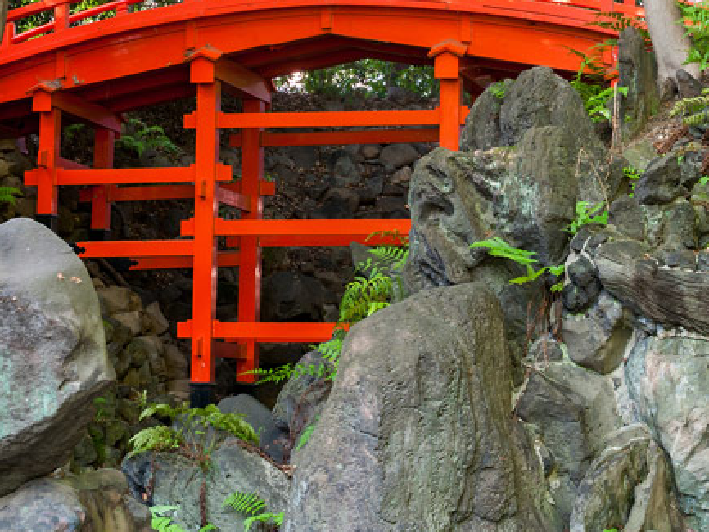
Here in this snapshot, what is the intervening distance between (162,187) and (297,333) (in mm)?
3468

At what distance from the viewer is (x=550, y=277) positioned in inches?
281

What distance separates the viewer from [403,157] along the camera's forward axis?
17.7m

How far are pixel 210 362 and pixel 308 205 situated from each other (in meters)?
5.37

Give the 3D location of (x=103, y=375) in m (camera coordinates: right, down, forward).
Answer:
(-1.24, 0.54, 5.82)

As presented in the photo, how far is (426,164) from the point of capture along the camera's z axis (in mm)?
7625

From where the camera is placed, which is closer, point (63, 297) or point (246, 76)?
point (63, 297)

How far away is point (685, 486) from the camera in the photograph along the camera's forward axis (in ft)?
20.9

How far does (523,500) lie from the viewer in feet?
20.2

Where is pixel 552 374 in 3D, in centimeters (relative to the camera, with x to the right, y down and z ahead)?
(114, 62, 689)

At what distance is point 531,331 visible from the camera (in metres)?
7.16

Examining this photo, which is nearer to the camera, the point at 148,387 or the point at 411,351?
the point at 411,351

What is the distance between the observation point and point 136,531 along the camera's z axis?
639 cm

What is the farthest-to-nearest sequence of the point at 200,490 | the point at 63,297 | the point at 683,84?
the point at 683,84 → the point at 200,490 → the point at 63,297

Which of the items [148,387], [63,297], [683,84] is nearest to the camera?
[63,297]

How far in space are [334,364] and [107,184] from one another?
6.12m

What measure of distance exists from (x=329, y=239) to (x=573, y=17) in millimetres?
3494

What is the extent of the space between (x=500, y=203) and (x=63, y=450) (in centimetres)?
303

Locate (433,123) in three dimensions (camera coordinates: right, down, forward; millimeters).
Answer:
(828, -1505, 12380)

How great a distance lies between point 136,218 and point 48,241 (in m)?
9.94

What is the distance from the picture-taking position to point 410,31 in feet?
40.7

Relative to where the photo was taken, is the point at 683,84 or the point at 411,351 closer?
the point at 411,351

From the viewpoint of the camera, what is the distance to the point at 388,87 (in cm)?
1934
